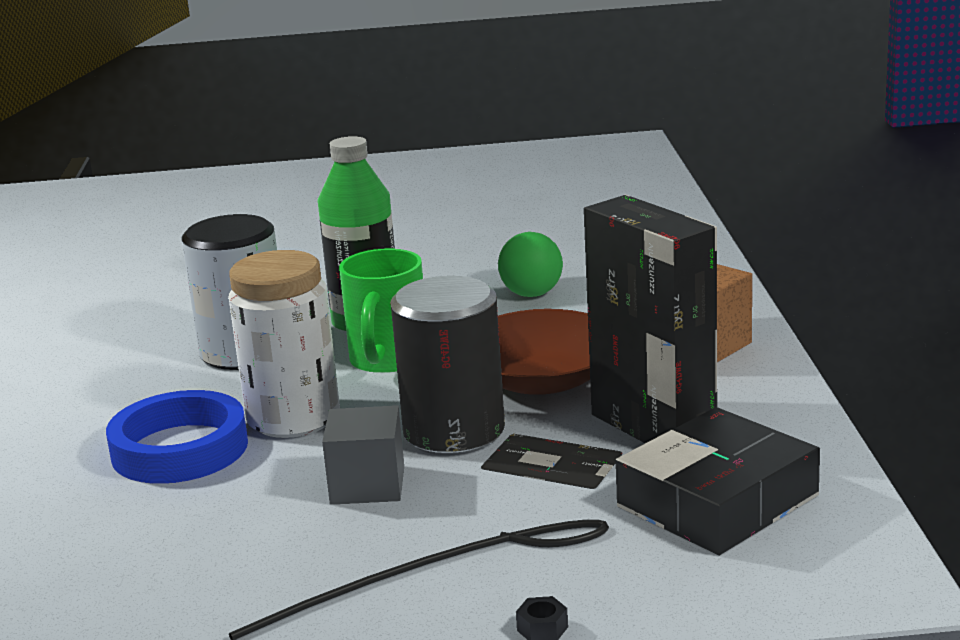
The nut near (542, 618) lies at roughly 850mm from the camera.
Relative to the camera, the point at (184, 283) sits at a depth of 1400mm.
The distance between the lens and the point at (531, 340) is 1204mm.
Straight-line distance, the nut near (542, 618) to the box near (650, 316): 248mm.
